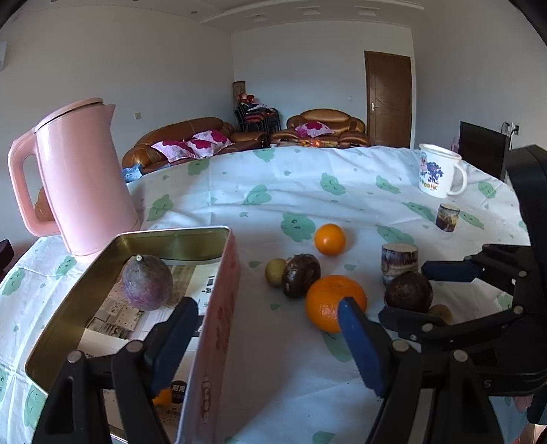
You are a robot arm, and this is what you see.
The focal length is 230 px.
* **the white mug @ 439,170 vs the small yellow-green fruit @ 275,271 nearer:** small yellow-green fruit
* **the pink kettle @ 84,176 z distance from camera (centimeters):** 22
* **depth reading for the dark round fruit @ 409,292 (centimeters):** 15
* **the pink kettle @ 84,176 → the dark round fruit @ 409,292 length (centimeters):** 38
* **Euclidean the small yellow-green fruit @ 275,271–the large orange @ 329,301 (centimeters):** 7
